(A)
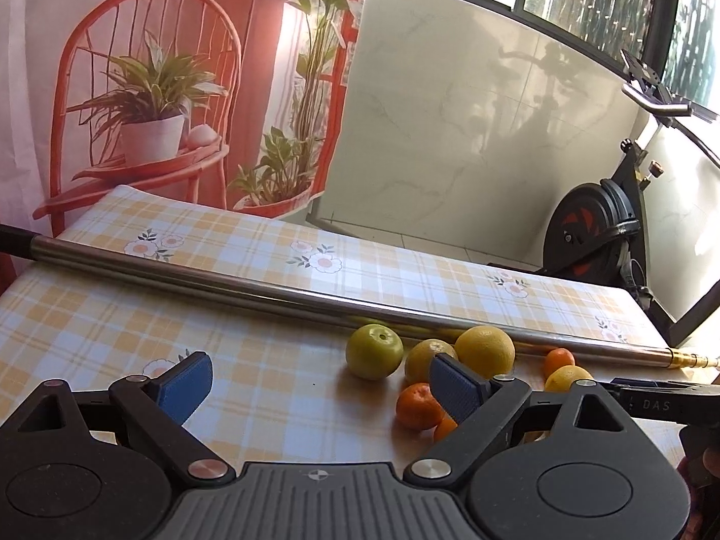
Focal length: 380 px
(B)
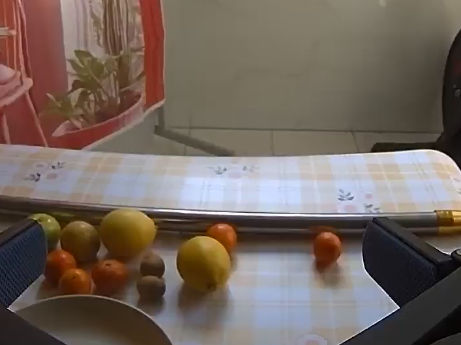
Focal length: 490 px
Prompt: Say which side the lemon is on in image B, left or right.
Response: Left.

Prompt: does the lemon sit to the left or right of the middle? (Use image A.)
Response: Right.

